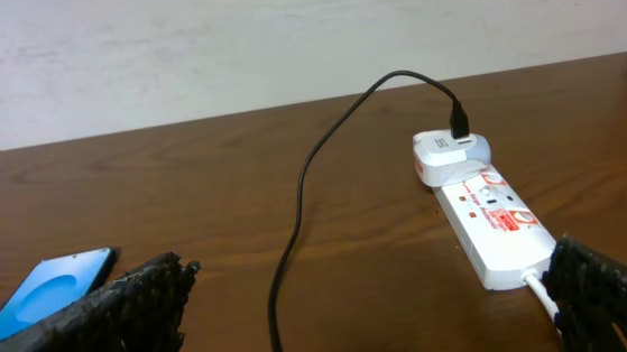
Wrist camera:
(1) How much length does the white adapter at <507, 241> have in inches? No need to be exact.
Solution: 6 in.
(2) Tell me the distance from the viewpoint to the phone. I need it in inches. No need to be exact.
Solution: 13 in.
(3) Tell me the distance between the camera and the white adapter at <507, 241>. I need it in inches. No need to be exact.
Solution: 11 in.
